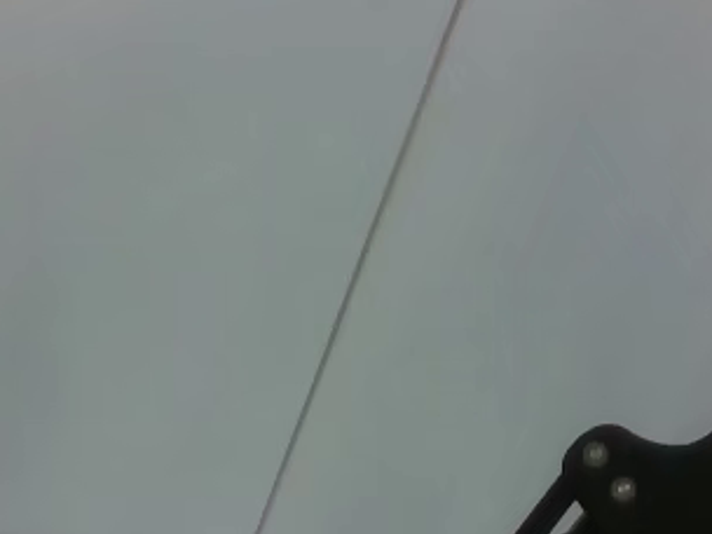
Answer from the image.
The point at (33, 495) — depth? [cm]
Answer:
Estimated at 55.8 cm.
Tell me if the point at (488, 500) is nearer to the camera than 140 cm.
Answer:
yes
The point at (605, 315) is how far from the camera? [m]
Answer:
Somewhere near 0.813 m.
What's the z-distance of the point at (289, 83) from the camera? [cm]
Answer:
Approximately 59.6 cm.
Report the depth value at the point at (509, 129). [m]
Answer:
Its depth is about 0.706 m.
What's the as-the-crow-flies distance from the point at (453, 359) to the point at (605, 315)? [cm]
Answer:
I'd say 12.6 cm.
